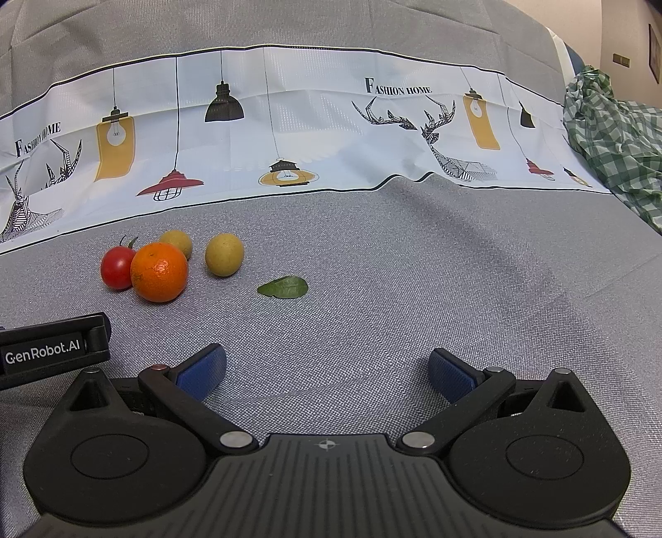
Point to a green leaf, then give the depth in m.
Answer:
(284, 287), 0.194 m

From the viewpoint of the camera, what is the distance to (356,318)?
0.573 ft

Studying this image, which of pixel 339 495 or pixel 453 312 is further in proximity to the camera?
pixel 453 312

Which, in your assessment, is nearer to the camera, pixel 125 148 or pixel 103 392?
pixel 103 392

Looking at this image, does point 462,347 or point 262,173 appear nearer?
point 462,347

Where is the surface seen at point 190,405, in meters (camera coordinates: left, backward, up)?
(0.035, -0.069, -0.032)

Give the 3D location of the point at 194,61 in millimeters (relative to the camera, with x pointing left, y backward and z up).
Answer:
(197, -344, 320)

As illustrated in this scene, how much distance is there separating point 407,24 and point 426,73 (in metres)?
0.109

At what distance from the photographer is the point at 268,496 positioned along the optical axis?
1.64 inches

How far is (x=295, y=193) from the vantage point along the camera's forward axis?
0.980 feet

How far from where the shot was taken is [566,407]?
0.066m

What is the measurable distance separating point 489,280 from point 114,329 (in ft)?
0.824

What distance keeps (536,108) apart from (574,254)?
542mm

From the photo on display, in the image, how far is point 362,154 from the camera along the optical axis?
0.380 metres

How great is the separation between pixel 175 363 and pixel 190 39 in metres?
0.457

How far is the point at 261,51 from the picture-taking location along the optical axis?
1.227 feet

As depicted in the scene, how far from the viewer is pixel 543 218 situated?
30.4cm

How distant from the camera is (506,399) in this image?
76 mm
